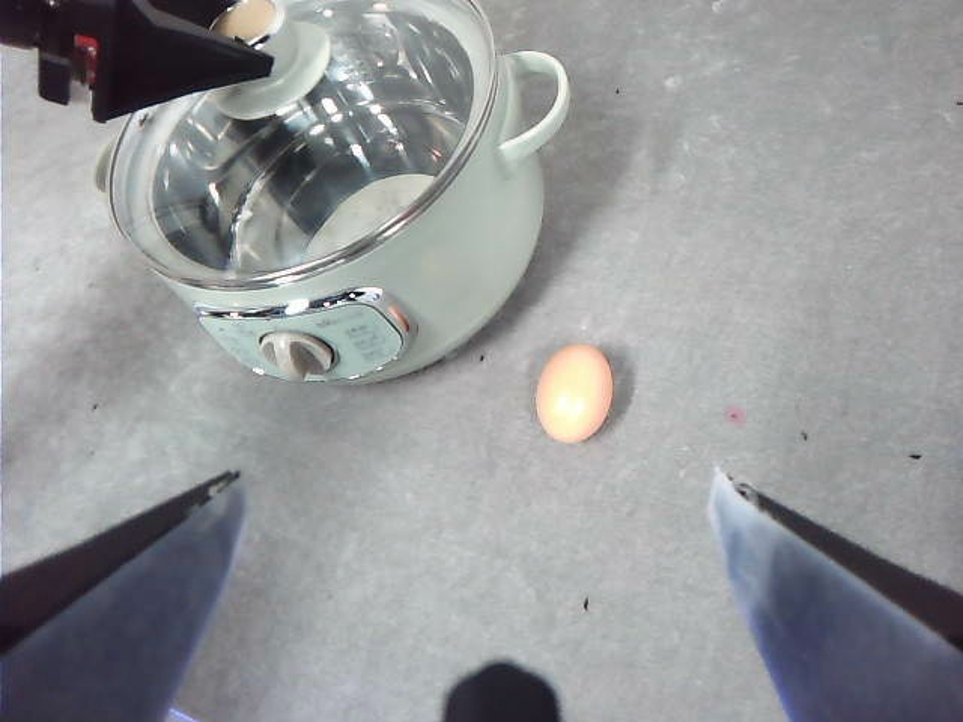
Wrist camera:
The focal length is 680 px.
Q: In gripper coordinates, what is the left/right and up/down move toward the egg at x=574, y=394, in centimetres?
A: right: 4.5, down: 8.1
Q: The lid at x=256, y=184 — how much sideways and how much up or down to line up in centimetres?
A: left: 16.1, up: 1.6
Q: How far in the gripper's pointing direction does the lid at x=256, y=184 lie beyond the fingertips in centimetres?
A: 36.1
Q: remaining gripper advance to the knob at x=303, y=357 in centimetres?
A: 23.0
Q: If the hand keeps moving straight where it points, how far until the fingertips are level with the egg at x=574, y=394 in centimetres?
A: 22.6
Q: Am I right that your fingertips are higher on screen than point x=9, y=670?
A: yes
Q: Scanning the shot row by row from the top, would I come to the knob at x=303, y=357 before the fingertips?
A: yes
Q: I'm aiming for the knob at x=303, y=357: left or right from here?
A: left
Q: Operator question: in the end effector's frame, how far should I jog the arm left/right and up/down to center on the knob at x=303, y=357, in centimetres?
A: left: 10.3, down: 6.1
